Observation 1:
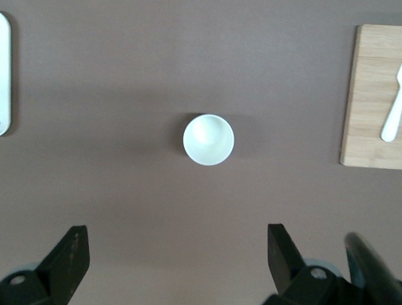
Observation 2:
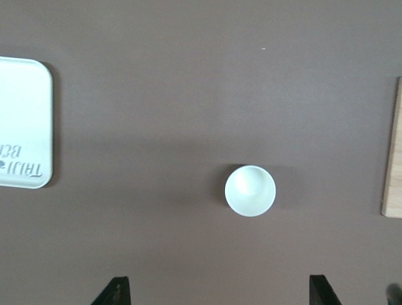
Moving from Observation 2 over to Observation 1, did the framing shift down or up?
Down
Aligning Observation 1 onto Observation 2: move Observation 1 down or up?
Down
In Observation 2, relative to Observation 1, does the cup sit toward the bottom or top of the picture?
Bottom
